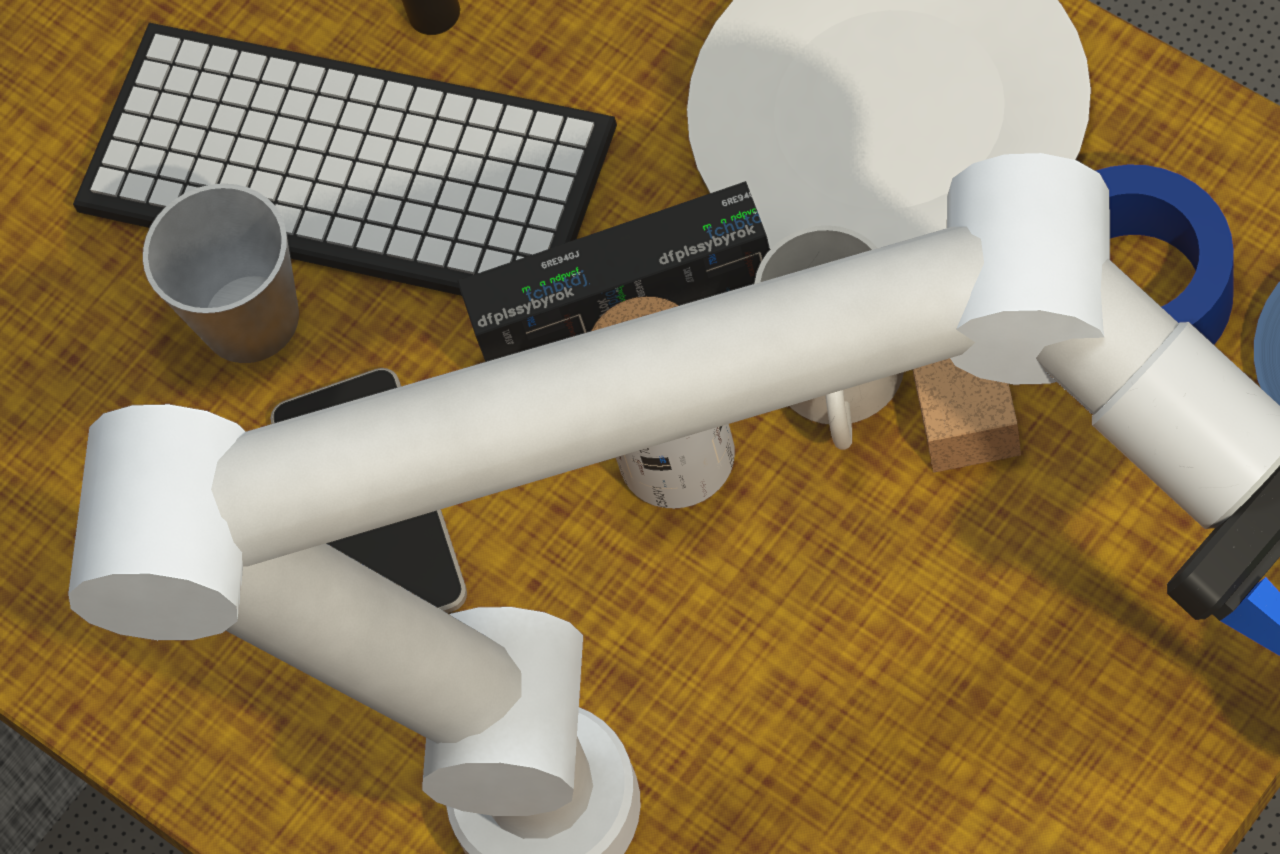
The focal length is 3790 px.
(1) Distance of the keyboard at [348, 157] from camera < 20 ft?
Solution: Yes
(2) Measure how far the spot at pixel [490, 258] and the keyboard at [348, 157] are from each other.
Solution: 0.4 ft
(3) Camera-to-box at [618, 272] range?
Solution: 6.9 ft
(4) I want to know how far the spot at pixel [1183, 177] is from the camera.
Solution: 6.9 ft
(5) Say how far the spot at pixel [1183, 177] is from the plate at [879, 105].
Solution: 0.6 ft
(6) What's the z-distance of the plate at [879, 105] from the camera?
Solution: 7.3 ft
